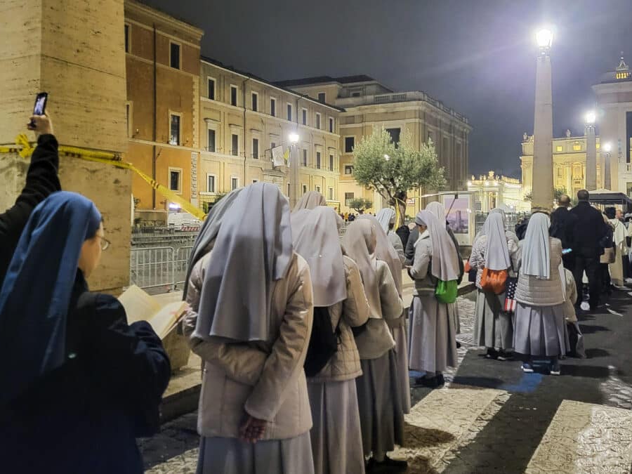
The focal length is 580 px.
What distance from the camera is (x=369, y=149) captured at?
1948 inches

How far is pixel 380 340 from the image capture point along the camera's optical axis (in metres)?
3.94

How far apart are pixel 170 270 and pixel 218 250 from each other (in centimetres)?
835

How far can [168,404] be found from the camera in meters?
4.86

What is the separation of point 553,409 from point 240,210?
13.7 ft

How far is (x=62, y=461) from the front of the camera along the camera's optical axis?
5.81ft

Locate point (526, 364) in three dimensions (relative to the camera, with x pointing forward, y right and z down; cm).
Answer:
(667, 240, 145)

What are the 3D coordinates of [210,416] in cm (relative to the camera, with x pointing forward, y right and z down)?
(246, -45, 77)

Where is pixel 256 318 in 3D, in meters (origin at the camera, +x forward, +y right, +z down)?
(2.35, -0.24, 0.33)

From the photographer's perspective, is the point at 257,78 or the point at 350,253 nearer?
the point at 350,253

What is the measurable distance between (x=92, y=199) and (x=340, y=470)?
2.83 metres

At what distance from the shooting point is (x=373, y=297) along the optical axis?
13.2 feet

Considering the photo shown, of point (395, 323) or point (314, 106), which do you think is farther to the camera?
point (314, 106)

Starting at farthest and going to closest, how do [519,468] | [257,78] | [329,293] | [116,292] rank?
1. [257,78]
2. [116,292]
3. [519,468]
4. [329,293]

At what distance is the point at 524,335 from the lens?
21.4ft

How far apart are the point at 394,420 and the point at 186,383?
202cm

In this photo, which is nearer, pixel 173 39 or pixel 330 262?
pixel 330 262

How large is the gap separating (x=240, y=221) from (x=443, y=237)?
153 inches

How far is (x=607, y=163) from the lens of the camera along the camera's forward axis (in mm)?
31850

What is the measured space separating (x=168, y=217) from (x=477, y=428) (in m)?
28.7

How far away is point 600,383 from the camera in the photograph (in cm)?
616

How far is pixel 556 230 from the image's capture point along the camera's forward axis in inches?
401

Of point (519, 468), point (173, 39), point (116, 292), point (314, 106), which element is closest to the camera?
point (519, 468)
